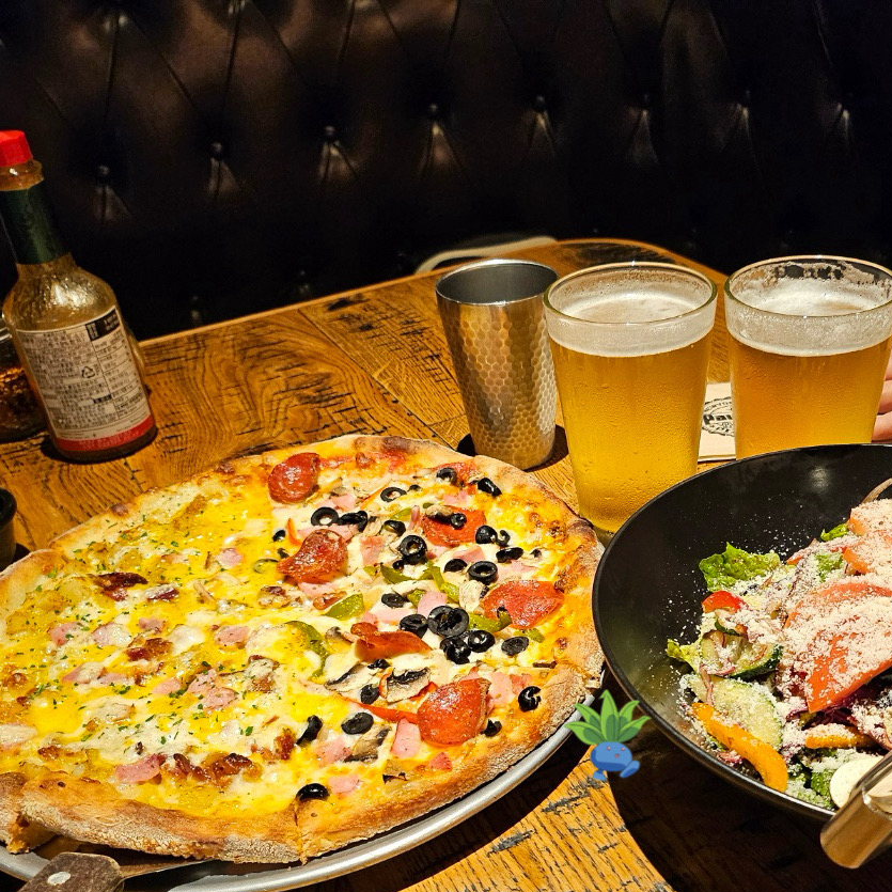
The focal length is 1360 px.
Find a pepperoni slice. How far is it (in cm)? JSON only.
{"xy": [522, 601], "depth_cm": 73.3}
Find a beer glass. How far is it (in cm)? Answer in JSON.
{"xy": [630, 380], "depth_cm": 71.8}
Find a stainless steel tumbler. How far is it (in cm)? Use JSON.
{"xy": [501, 357], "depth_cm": 81.1}
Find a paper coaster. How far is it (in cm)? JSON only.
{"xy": [717, 423], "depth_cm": 87.5}
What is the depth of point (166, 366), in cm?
103.7
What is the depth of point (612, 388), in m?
0.722
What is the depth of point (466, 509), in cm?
80.9
